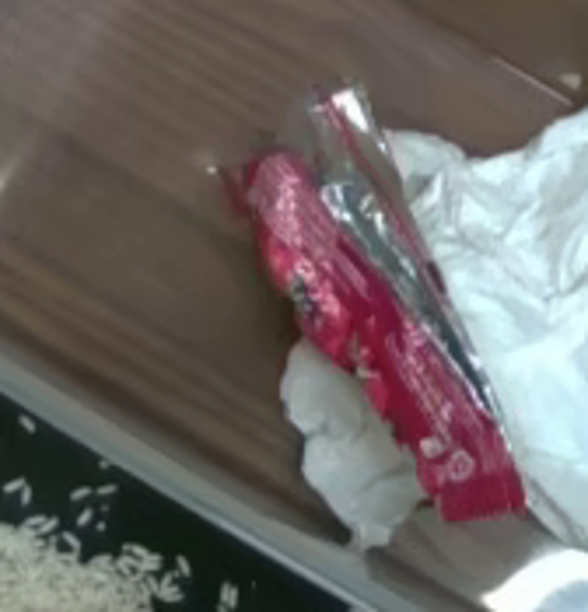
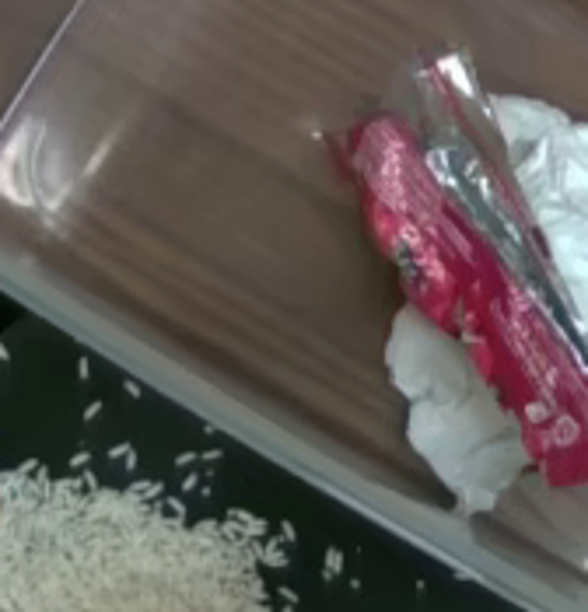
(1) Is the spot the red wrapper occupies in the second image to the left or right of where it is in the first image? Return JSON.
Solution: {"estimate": "right"}
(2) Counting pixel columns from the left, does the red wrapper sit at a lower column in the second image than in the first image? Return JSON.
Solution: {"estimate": "no"}
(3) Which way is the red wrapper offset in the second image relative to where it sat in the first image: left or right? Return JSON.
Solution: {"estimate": "right"}
